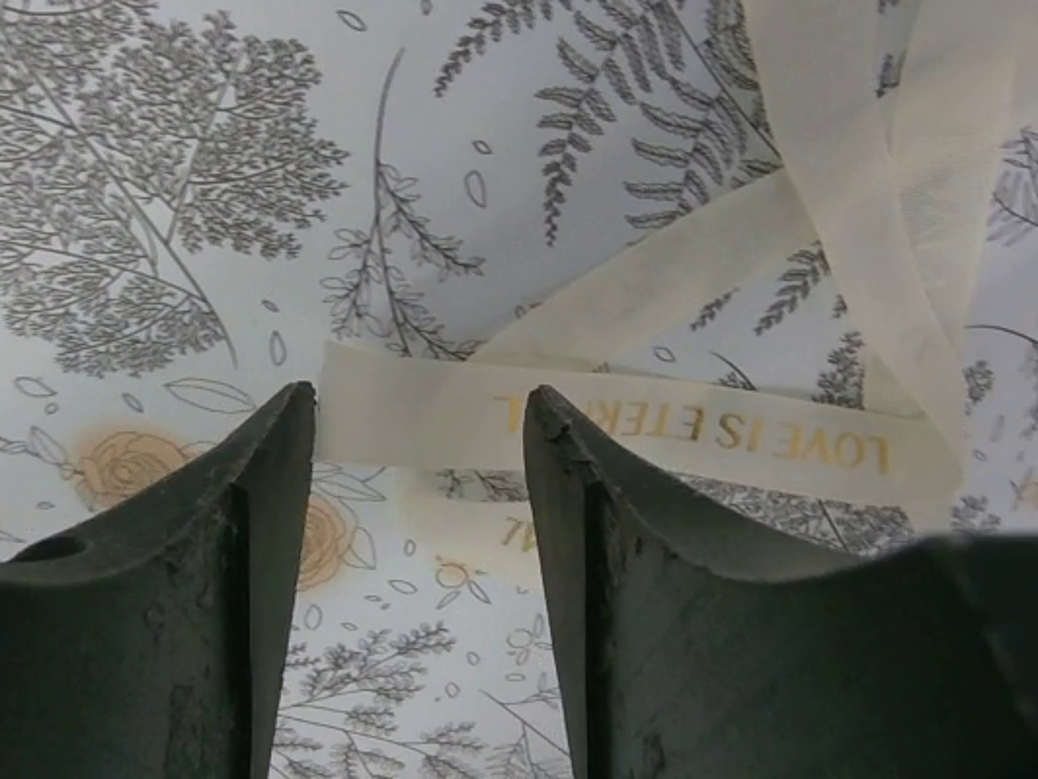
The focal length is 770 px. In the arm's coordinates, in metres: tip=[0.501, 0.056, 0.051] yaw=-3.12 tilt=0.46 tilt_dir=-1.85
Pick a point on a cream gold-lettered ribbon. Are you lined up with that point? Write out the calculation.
Cream gold-lettered ribbon: pixel (892, 204)
Where the gripper would land: (395, 324)
Error right in the picture ≈ 0.120 m
Error up in the picture ≈ 0.025 m
Picture right, in the arm's axes = (cos(yaw), sin(yaw)) = (cos(-3.12), sin(-3.12)) = (-1.000, -0.022)
Picture up, in the arm's axes = (-sin(yaw), cos(yaw)) = (0.022, -1.000)
Move = error right × picture right + error up × picture up = 0.120 × (-1.000, -0.022) + 0.025 × (0.022, -1.000) = (-0.119, -0.028) m
Goal = tip + move = (0.501, 0.056) + (-0.119, -0.028) = (0.382, 0.028) m
Length of the move = √((-0.119)² + (-0.028)²) = 0.122 m
Lined up (within 0.02 m)? 0.122 ≥ 0.02, so no
